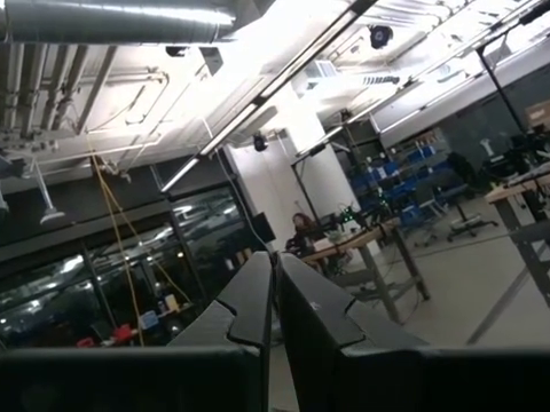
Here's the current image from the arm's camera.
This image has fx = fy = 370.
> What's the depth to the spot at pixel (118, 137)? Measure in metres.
about 4.339 m
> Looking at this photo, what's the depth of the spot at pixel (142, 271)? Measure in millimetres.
about 4890 mm
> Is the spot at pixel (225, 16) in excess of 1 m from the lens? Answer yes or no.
yes
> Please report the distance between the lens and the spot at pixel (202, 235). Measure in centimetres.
about 533.4 cm
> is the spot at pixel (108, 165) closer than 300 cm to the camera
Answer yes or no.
no
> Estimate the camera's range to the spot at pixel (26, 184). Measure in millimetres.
about 4428 mm
